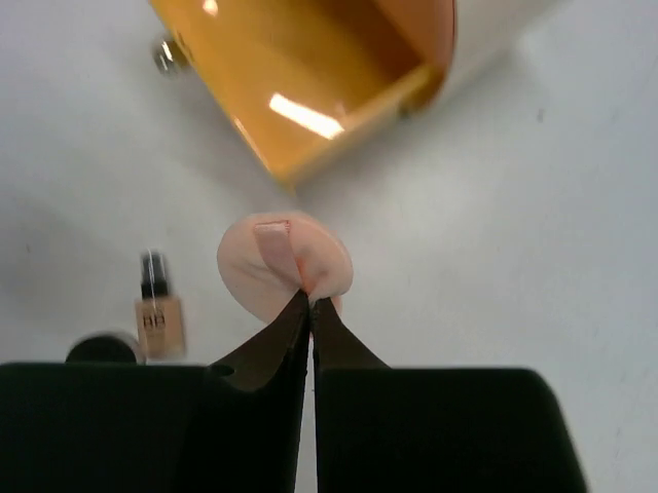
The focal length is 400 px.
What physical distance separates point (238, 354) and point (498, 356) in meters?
0.357

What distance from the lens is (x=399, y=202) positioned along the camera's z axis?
0.383 metres

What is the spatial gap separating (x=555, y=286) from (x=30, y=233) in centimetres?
50.7

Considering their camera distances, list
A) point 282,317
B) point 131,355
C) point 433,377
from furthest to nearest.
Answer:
point 131,355 > point 282,317 > point 433,377

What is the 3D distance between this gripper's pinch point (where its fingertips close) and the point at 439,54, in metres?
0.167

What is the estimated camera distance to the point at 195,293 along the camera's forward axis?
0.383m

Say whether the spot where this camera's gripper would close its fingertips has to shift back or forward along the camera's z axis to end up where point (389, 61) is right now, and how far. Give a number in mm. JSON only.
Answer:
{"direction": "forward", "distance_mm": 134}

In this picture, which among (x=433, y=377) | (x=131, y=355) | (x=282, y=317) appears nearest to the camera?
(x=433, y=377)

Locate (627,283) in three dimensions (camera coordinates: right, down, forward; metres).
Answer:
(0.288, 0.030, 0.384)

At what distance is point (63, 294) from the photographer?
383 mm

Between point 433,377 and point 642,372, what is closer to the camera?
point 433,377

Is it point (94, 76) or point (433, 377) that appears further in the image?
point (94, 76)

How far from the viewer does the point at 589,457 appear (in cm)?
38.5

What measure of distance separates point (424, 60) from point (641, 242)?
298mm

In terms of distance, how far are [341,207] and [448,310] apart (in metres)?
0.141

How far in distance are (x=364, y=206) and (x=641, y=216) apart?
0.267 meters

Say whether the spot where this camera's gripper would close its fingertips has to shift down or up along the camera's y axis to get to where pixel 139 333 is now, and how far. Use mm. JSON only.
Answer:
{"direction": "down", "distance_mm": 55}

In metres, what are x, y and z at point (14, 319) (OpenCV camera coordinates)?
(-0.303, 0.065, 0.383)

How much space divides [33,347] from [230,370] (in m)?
0.413

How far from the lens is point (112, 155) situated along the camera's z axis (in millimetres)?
382

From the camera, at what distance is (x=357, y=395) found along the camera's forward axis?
0.033m

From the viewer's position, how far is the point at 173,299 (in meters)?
0.361

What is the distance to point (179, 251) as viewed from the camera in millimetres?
383

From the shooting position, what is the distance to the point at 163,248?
15.06 inches

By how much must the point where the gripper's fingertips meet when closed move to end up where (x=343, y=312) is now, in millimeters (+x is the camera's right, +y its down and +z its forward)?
(20, 41, 234)

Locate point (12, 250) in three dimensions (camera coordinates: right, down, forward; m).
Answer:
(-0.304, -0.002, 0.383)
